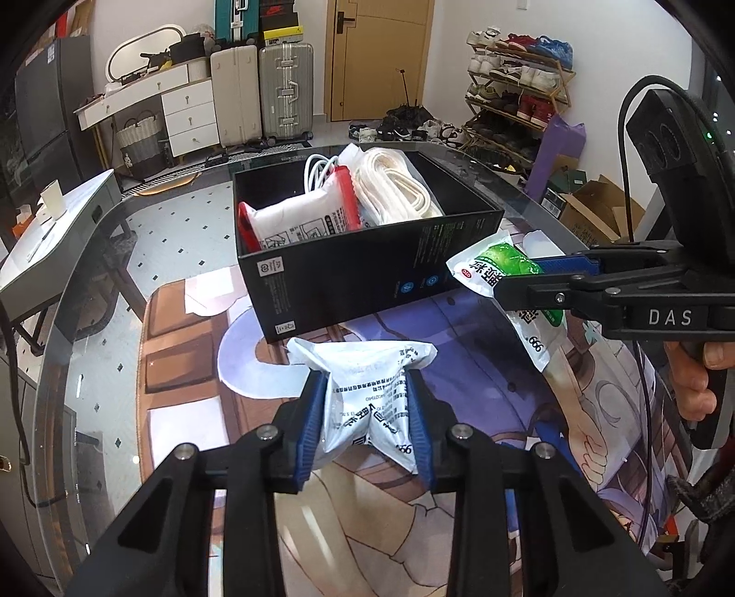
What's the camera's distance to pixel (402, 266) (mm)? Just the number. 173
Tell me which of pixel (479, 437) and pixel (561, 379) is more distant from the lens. pixel (561, 379)
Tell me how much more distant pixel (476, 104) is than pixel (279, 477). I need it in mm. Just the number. 1316
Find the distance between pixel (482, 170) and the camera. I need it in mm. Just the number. 442
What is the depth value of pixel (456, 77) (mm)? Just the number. 1626
